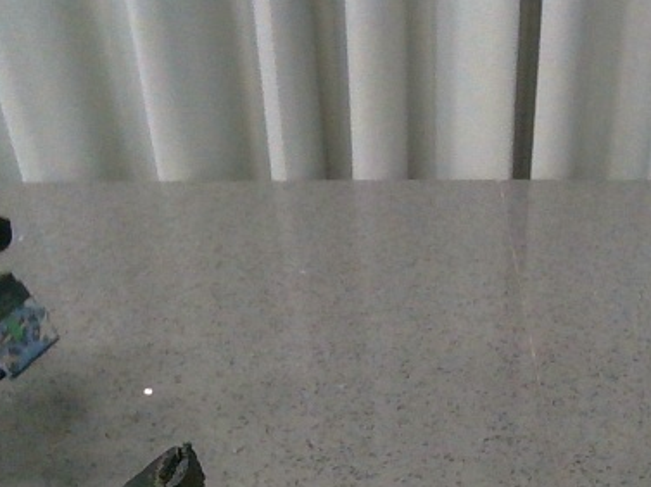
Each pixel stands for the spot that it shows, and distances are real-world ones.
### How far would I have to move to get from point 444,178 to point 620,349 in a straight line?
0.348 m

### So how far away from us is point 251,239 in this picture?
0.562 m

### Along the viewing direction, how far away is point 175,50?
0.678 m

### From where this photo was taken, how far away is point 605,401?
0.343 m

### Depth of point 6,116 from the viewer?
0.716 m

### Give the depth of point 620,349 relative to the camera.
0.385 m

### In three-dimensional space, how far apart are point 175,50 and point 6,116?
0.183 m

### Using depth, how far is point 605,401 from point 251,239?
0.312 m

